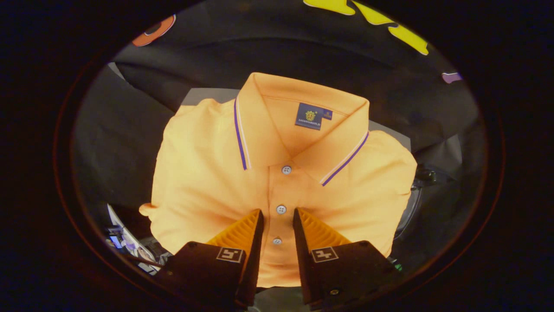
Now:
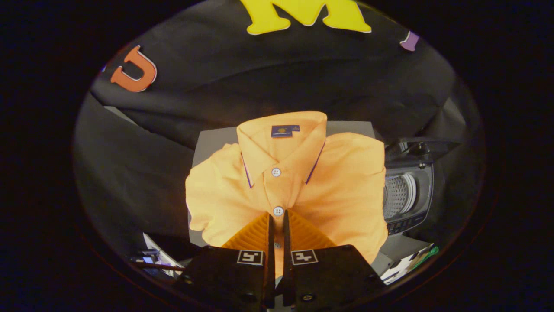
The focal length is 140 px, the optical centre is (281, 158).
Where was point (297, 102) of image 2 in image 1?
hidden
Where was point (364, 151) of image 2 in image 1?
[396, 160]
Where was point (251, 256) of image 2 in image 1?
on the gripper
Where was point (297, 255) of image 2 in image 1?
on the gripper
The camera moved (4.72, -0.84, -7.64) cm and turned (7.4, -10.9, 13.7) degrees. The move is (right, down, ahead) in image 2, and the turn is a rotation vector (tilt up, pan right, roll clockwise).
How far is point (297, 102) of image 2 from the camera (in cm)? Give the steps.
Match in image 1: hidden, so can't triangulate
Estimated depth ~ 57.0 cm
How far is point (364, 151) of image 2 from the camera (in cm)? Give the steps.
Match in image 1: (396, 160)
Lens distortion: too large to triangulate
Estimated depth ~ 18.1 cm
